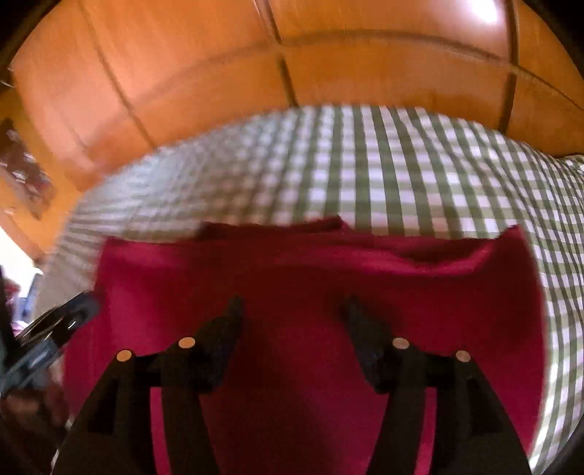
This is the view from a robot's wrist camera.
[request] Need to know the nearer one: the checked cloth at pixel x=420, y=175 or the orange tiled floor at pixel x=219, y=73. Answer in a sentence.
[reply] Looking at the checked cloth at pixel x=420, y=175 and the orange tiled floor at pixel x=219, y=73, what sits nearer the lens is the checked cloth.
